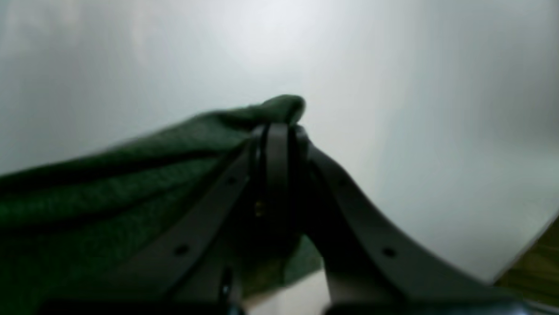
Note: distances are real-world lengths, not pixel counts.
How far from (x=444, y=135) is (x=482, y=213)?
124 millimetres

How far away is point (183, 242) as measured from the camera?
58mm

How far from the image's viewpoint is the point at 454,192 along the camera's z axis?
0.251m

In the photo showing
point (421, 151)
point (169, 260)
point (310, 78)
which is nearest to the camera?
point (169, 260)

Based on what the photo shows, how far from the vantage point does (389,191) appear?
0.633 feet

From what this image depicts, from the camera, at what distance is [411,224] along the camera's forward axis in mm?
208

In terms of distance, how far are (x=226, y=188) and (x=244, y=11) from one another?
0.328 ft

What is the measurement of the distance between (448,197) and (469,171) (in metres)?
0.054

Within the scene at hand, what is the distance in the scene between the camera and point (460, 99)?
26.2 cm

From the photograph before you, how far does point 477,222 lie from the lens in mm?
278

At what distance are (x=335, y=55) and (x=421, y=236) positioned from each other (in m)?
0.168

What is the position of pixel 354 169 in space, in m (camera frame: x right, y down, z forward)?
(0.051, 0.008, 0.173)

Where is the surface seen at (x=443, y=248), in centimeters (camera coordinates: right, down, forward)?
(15.6, 8.6, 23.6)

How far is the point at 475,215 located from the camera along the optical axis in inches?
10.90

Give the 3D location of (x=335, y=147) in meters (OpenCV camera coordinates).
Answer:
(0.037, -0.007, 0.164)

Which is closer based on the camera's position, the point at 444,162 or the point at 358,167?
the point at 358,167

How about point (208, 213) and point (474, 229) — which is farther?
point (474, 229)

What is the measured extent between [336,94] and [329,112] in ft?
0.046

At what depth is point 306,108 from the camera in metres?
0.150

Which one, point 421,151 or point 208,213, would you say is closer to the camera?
point 208,213

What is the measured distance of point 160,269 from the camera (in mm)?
51

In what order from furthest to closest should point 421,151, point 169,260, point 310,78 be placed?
point 421,151, point 310,78, point 169,260
